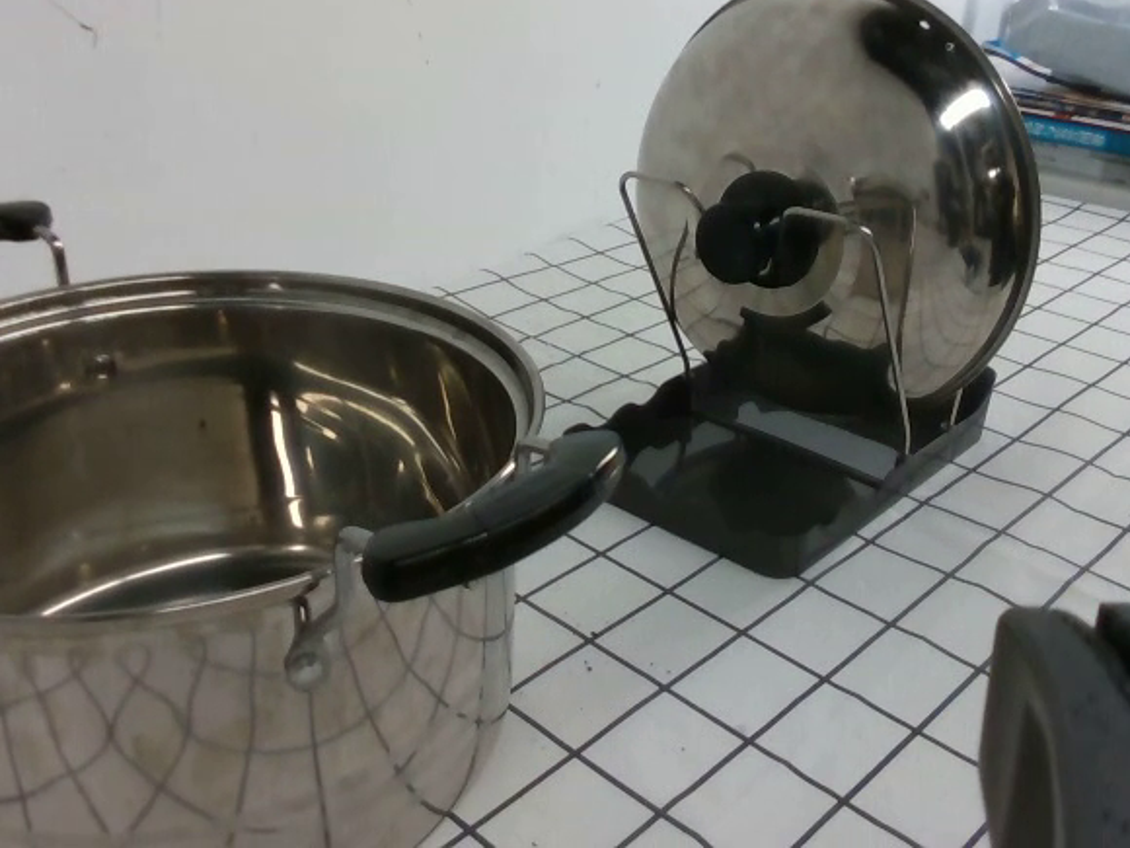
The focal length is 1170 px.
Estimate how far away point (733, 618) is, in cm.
48.8
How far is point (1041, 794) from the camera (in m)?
0.093
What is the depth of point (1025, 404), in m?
0.692
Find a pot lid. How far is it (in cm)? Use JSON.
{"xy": [828, 96], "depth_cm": 51.5}
